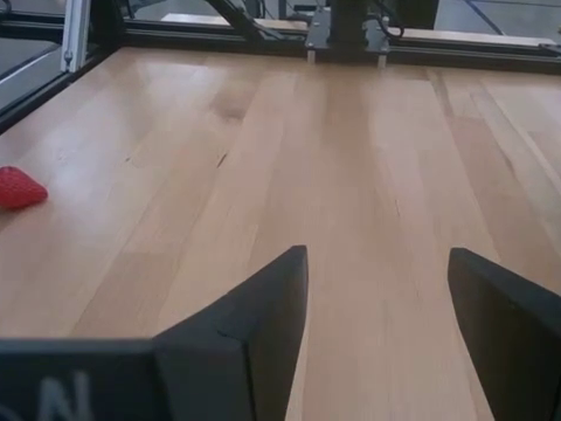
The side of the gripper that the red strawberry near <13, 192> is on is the left.
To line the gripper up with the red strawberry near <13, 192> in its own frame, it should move 26.3 centimetres to the left and 3.4 centimetres down.
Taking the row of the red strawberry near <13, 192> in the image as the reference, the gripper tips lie below it.
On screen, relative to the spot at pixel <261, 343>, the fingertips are higher.
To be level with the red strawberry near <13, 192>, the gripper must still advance 18.1 centimetres.
